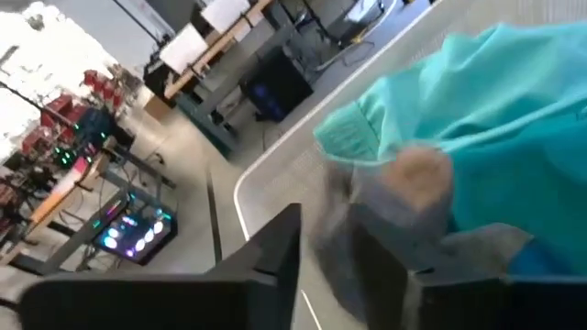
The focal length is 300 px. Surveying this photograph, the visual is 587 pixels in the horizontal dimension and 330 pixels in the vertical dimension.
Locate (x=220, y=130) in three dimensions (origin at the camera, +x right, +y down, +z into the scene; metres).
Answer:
(-0.738, -0.367, 2.901)

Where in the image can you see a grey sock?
(404, 206)

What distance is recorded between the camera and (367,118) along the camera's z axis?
0.738ft

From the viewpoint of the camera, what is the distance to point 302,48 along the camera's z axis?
292.1 cm

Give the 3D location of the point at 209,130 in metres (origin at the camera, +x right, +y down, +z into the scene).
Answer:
(-0.822, -0.356, 2.818)

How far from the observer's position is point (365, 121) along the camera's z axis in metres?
0.225

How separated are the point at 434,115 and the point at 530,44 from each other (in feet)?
0.215

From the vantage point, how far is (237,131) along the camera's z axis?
10.804 feet

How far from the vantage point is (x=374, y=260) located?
0.083 meters

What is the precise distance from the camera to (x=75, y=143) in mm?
2841

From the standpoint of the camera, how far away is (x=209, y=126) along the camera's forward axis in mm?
2798

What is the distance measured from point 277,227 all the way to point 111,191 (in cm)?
275.5

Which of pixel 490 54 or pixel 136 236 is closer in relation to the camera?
pixel 490 54

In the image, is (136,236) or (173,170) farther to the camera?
(173,170)

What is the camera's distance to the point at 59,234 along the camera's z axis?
95.68 inches

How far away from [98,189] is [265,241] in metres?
2.800

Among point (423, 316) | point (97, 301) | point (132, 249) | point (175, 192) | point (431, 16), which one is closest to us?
point (97, 301)

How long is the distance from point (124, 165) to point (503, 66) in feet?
10.023
